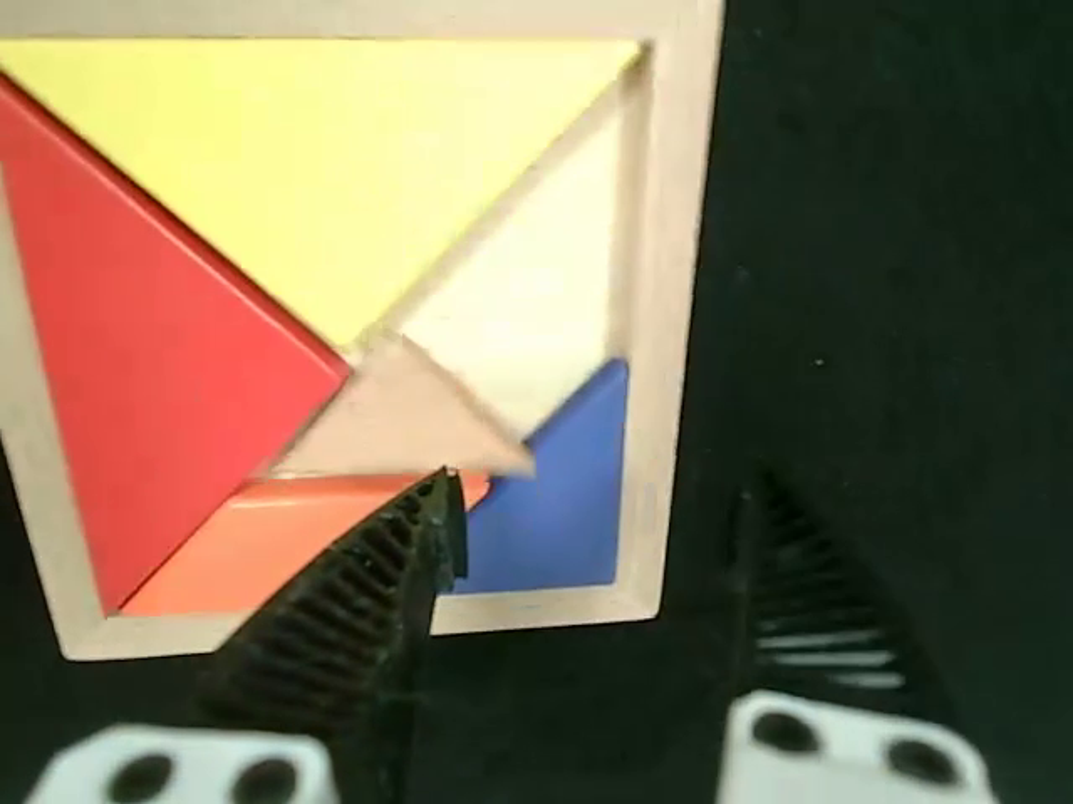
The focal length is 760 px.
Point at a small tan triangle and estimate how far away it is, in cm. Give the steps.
Pixel: (404, 421)
Opposite edges: (397, 333), (399, 473)
Size in the image = sqrt((399 - 397)^2 + (473 - 333)^2) = 140 px
Physical size: about 3.0 cm
Distance = focal length * physical size / size in the image = 760 * 3.0 / 140 = 16.3 cm
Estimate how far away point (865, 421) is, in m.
0.168
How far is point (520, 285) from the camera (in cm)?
14.8
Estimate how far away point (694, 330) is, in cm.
15.5
